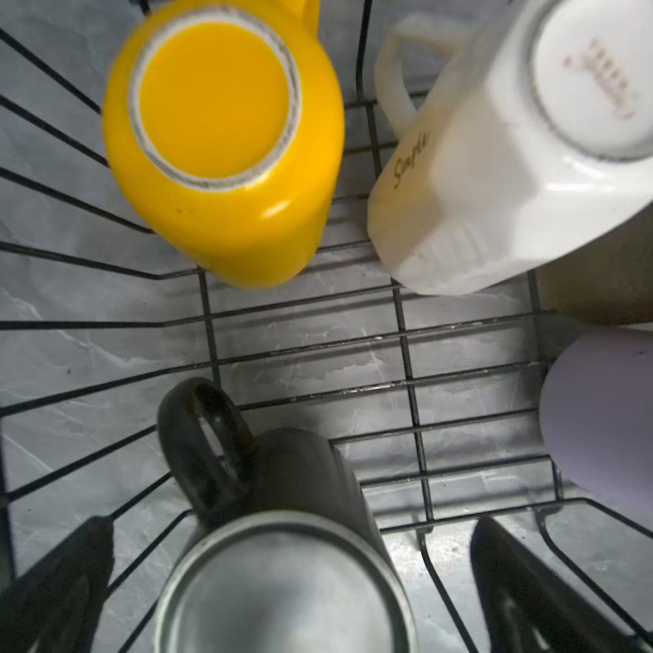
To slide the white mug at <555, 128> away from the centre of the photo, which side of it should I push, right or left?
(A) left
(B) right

A

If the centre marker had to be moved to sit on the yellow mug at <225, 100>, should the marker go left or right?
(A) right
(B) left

B

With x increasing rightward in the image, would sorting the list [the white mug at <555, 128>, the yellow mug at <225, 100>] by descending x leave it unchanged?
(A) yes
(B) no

A

